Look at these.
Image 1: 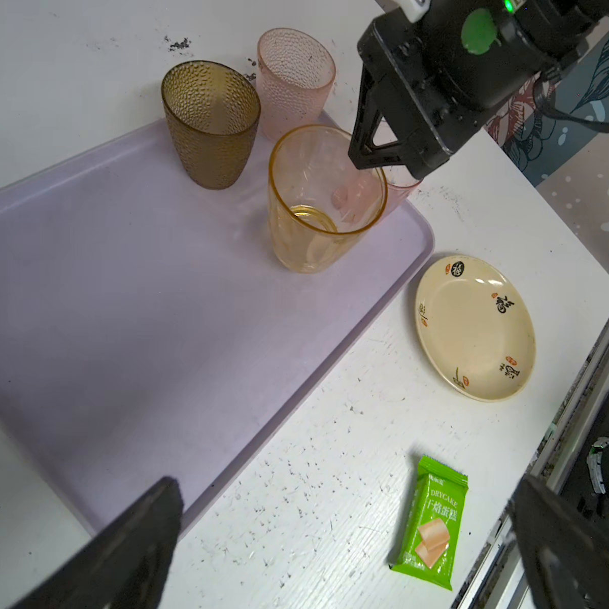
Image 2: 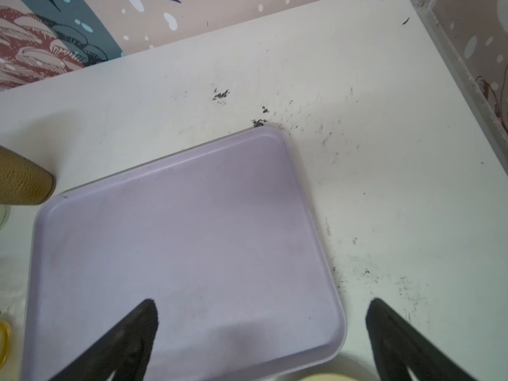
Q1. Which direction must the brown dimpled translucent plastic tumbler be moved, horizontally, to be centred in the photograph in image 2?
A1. Right.

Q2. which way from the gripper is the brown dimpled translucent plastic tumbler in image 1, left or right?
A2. Left.

